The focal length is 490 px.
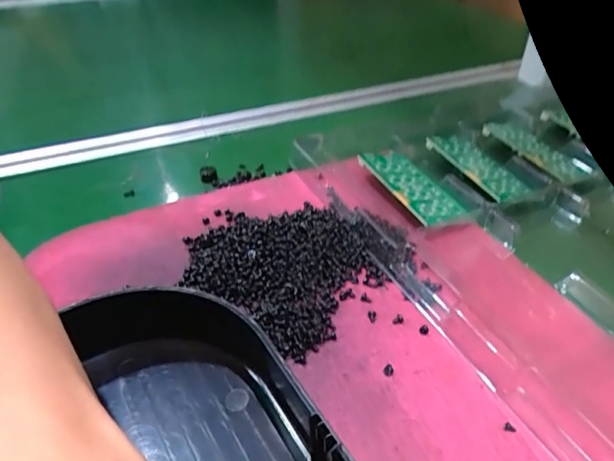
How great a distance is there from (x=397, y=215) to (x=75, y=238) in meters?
0.23

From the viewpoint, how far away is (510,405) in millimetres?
240

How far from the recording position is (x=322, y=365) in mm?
262

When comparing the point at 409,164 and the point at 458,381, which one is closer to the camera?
the point at 458,381

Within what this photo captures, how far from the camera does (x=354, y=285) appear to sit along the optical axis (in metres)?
0.30

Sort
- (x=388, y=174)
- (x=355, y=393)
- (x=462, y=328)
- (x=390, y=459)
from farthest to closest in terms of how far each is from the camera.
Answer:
(x=388, y=174), (x=462, y=328), (x=355, y=393), (x=390, y=459)

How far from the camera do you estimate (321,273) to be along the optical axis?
306mm

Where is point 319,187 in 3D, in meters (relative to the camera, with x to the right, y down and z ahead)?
(0.010, -0.034, 0.383)

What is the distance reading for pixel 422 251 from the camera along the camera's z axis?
32.4cm

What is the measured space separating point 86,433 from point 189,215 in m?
0.21

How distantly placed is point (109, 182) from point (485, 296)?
0.985 feet

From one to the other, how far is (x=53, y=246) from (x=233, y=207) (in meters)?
0.13

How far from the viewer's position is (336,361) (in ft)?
0.87

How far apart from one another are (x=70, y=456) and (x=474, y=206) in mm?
294

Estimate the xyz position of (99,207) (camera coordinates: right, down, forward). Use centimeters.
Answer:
(-17.0, -1.8, 39.9)

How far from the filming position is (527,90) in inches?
20.25

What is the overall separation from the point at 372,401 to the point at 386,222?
0.14m

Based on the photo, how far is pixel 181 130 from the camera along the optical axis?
18.85 inches

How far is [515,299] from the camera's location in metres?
0.30

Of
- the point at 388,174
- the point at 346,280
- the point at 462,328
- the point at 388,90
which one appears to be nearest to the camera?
the point at 462,328

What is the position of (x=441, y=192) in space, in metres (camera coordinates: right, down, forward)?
(0.102, -0.029, 0.370)

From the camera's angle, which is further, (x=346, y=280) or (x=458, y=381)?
(x=346, y=280)
